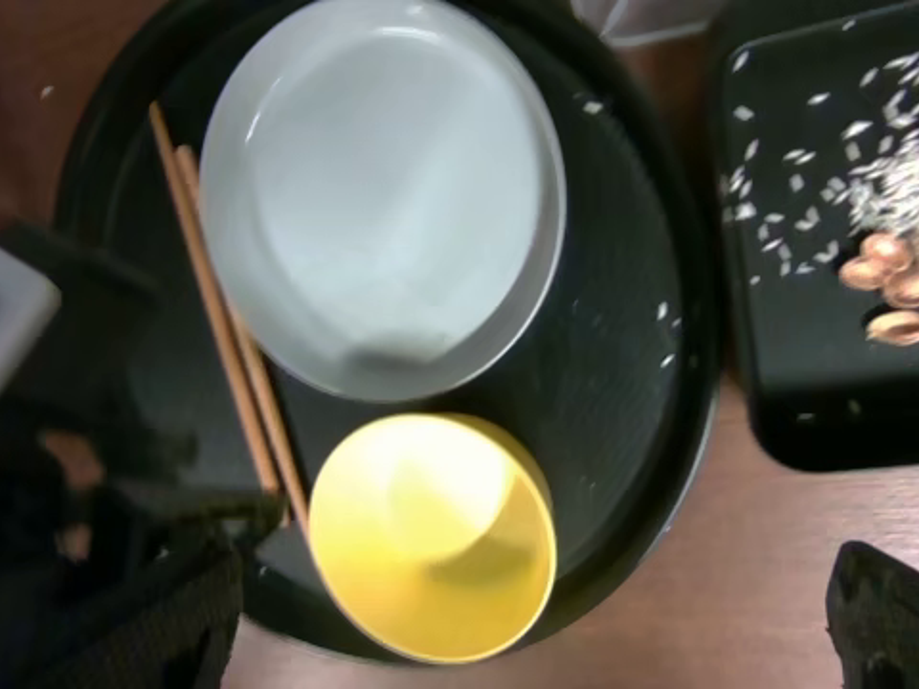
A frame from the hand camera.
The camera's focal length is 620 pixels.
- end effector approach offset of the black rectangular tray at pixel (856, 402): 16.8 cm
- the round tray at pixel (598, 391) camera depth: 30.0 cm
- lateral correction for the black rectangular tray at pixel (856, 402): right
- the round tray at pixel (598, 391) left or right of hand: right
